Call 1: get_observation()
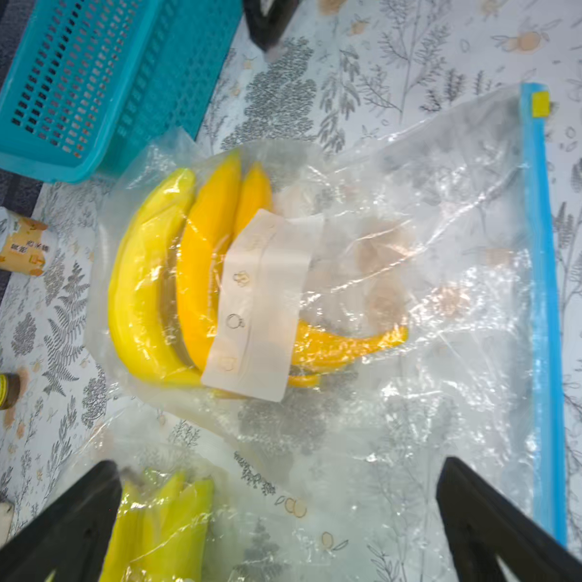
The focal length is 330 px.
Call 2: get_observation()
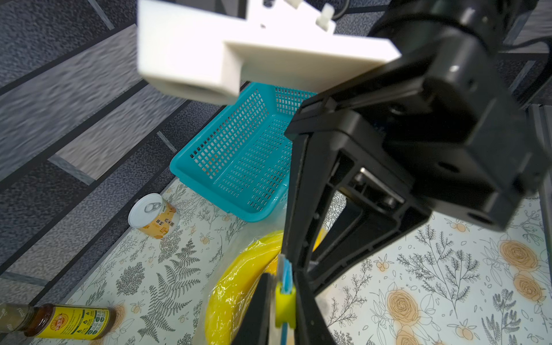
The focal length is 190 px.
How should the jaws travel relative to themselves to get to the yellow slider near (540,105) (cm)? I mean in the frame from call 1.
right 16 cm, up 9 cm, forward 16 cm

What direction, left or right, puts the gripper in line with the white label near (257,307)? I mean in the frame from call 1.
left

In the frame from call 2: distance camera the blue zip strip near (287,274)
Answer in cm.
8 cm

